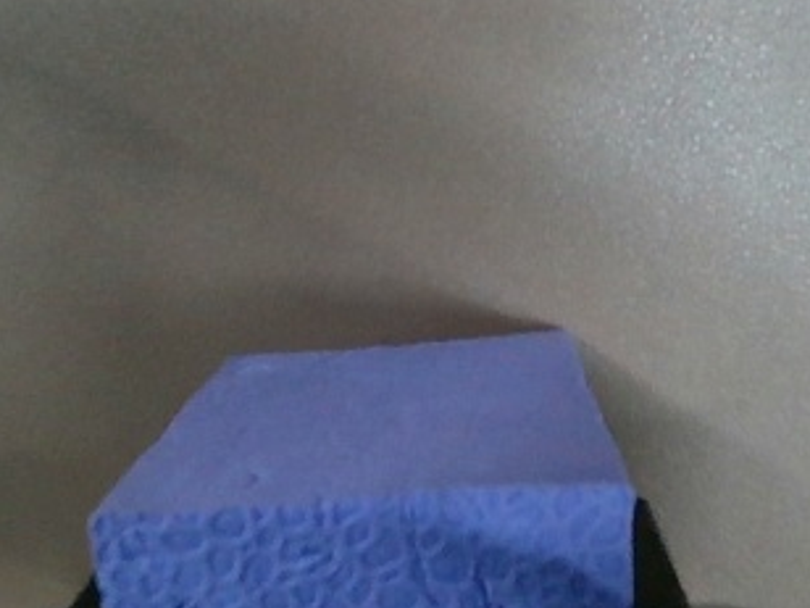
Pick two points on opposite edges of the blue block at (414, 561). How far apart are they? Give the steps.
True size ~ 6.0 cm
Edges: (95, 561), (629, 561)
Size in the image = 629 - 95 = 534 px
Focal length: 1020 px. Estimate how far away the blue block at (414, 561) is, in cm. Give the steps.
Depth = focal length * true size / size in the image = 1020 * 6.0 / 534 = 11.5 cm
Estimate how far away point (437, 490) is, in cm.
11.4
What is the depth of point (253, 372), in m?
0.17
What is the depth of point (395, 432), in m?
0.13
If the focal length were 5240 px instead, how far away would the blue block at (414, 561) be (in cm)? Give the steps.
Depth = focal length * true size / size in the image = 5240 * 6.0 / 534 = 58.9 cm
